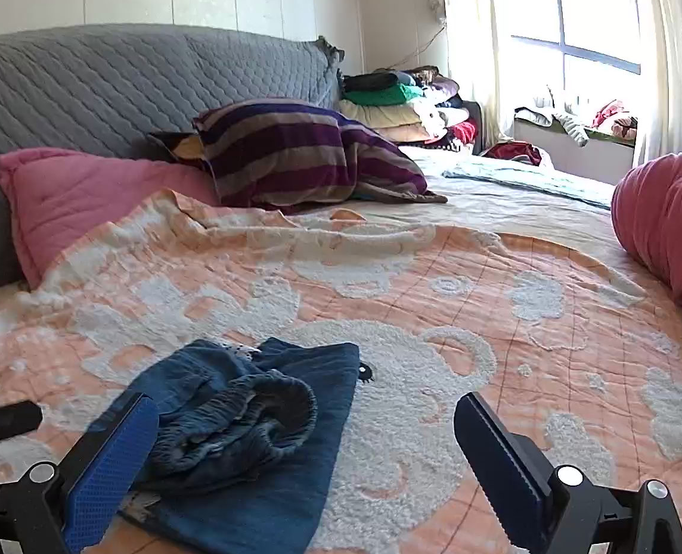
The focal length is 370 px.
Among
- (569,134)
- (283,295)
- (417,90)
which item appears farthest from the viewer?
(569,134)

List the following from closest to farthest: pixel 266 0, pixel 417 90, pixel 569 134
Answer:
pixel 266 0 → pixel 417 90 → pixel 569 134

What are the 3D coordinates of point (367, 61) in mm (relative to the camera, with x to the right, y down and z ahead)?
(248, -1703, 2555)

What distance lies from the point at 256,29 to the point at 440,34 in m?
1.51

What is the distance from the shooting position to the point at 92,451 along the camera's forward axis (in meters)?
0.07

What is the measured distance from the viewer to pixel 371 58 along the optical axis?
2.52m

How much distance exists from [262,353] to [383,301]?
193 mm

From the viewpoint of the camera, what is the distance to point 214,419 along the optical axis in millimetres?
234

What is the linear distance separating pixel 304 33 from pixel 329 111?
137.1cm

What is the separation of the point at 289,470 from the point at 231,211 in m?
0.58

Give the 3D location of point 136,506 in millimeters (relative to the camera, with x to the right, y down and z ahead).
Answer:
(-138, 158, 188)

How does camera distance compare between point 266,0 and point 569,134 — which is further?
point 569,134

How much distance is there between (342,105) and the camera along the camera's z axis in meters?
1.86

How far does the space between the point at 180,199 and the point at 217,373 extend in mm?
487

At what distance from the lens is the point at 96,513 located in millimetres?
58

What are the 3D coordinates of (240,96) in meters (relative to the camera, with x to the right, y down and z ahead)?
(-0.340, -0.647, 1.162)

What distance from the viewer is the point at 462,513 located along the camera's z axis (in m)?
0.22

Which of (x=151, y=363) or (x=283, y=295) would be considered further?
(x=283, y=295)

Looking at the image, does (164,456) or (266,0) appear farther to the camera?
(266,0)

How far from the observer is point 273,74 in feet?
4.37

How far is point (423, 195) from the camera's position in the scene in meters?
0.92

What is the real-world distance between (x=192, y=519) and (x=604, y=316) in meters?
0.56

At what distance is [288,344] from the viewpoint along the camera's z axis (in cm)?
38.6
